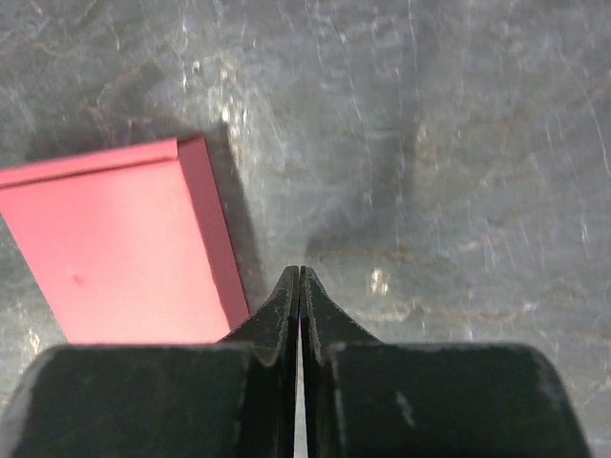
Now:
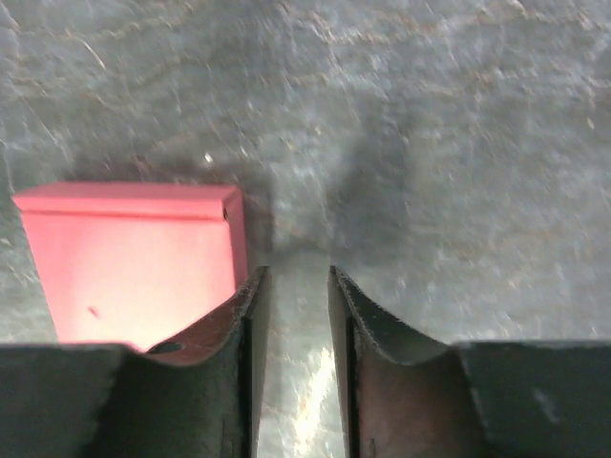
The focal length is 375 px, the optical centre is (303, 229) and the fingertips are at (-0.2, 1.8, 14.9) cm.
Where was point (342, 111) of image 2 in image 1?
[273, 17]
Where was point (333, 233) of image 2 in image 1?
[288, 152]
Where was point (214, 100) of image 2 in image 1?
[149, 29]
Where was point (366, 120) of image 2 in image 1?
[299, 23]
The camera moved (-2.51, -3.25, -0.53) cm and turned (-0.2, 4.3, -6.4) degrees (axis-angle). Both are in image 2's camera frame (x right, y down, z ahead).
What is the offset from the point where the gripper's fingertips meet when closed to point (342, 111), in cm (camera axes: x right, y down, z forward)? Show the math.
Same point in image 1: (273, 17)
Lens distortion: small
Corrected for the turn = (273, 17) rotated by (0.2, -4.3, 6.4) degrees = (269, 10)
Disparity in y = 10 − 111 = -101 px
Pixels from centre = 10 − 229 = -219 px
Depth = (focal length × move down − pixels from centre × move ahead) / disparity = (375 × (-3.25) − (-219) × (-0.53)) / (-101) = (-1218.75 − 116.07) / (-101) = -1334.82 / (-101) = 13.2 cm
Right of the camera = (x − centre x) × depth / focal length = (342 − 303) × 13.2 / 375 = 1.4 cm
Down from the camera = (y − centre y) × depth / focal length = (111 − 229) × 13.2 / 375 = -4.2 cm
From the fingertips = (right, down, depth) − fingertips = (1.4, -4.2, 13.2) − (-0.2, 1.8, 14.9) = (1.6, -6.0, -1.7) cm
Between the fingers? no
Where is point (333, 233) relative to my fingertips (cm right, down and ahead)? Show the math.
Same point in image 1: (288, 152)
Lens distortion: small
Corrected for the turn = (288, 152) rotated by (0.2, -4.3, 6.4) degrees = (269, 147)
Disparity in y = 147 − 233 = -86 px
Pixels from centre = 147 − 229 = -82 px
Depth = (focal length × move down − pixels from centre × move ahead) / disparity = (375 × (-3.25) − (-82) × (-0.53)) / (-86) = (-1218.75 − 43.46) / (-86) = -1262.21 / (-86) = 14.7 cm
Right of the camera = (x − centre x) × depth / focal length = (333 − 303) × 14.7 / 375 = 1.2 cm
Down from the camera = (y − centre y) × depth / focal length = (233 − 229) × 14.7 / 375 = 0.2 cm
From the fingertips = (right, down, depth) − fingertips = (1.2, 0.2, 14.7) − (-0.2, 1.8, 14.9) = (1.4, -1.6, -0.2) cm
Between the fingers? maybe
